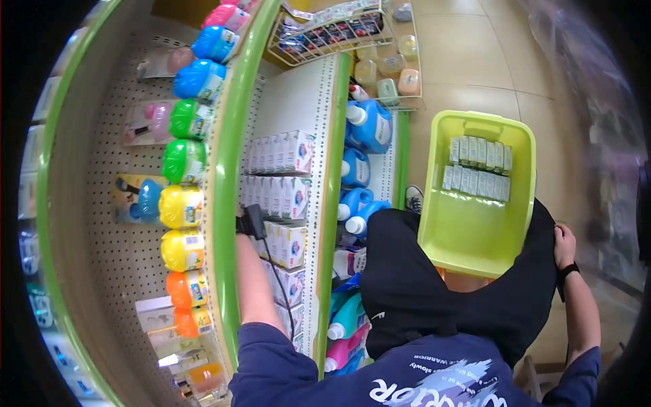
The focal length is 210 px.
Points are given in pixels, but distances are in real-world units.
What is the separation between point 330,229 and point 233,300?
0.284 meters

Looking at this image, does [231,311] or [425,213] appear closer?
[231,311]

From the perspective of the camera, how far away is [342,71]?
1.524ft

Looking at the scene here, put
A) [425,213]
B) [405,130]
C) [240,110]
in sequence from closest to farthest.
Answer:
[240,110] → [425,213] → [405,130]

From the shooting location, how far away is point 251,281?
1.063ft

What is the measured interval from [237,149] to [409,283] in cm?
39.6

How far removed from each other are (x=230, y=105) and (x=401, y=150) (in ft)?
2.263

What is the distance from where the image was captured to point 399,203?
0.798m

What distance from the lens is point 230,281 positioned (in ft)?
0.882

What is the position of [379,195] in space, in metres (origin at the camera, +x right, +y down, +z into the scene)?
(0.171, -0.070, 0.823)

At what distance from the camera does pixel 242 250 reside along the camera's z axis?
0.345 m

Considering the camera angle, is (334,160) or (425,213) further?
(425,213)

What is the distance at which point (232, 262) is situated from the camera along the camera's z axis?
26.6 cm

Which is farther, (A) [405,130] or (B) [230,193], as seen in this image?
(A) [405,130]

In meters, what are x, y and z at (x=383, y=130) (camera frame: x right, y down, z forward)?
(0.172, -0.301, 0.705)

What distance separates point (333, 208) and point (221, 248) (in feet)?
0.963

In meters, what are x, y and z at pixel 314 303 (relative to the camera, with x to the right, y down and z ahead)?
(-0.059, 0.243, 0.521)

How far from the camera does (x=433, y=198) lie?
827 millimetres

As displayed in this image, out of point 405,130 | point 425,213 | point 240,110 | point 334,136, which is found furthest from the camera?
point 405,130

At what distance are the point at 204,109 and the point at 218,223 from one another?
7.09 inches

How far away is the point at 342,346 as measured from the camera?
69.1 centimetres

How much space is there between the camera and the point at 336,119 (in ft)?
1.588

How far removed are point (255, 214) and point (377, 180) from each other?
1.850 ft
